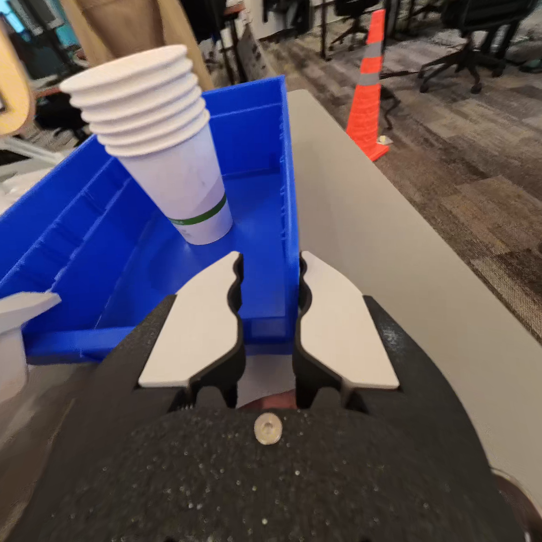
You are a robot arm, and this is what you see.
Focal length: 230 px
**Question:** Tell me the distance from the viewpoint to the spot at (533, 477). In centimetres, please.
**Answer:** 11.4 cm

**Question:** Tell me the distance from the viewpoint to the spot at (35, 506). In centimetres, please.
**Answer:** 4.2 cm

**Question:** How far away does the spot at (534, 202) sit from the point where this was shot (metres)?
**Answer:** 1.125 m

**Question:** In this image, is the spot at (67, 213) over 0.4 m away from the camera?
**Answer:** No

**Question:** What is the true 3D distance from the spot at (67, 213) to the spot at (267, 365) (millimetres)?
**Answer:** 219 mm

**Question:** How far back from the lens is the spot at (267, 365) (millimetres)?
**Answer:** 169 mm

